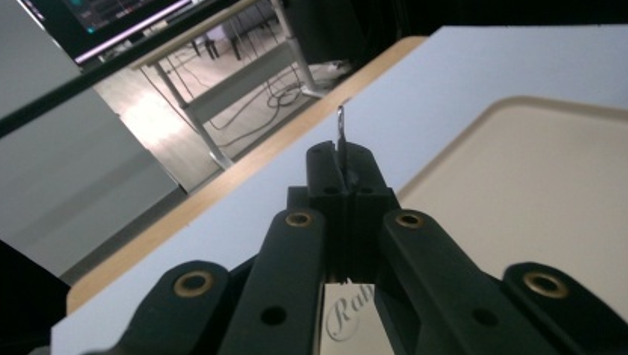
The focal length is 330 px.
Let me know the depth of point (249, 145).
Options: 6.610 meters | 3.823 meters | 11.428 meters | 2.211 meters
2.211 meters
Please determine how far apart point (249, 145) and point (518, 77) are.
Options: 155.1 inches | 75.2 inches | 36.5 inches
75.2 inches
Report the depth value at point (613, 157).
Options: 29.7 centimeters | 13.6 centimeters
29.7 centimeters
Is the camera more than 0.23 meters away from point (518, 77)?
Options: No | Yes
Yes
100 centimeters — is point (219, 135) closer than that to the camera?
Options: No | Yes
No
